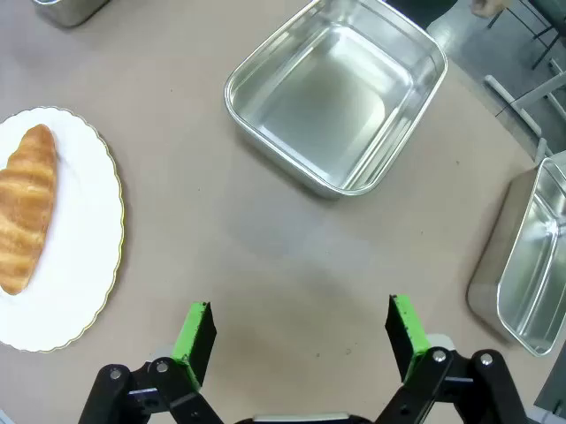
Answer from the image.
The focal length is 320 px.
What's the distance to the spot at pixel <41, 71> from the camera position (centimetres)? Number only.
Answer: 24.3
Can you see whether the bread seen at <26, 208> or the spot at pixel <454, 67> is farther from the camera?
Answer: spot at pixel <454, 67>
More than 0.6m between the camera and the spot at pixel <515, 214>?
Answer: nope
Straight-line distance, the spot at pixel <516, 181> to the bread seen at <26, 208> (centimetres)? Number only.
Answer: 45.7
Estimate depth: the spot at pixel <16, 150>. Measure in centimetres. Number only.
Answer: 20.3
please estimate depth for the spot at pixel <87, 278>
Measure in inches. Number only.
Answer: 8.6
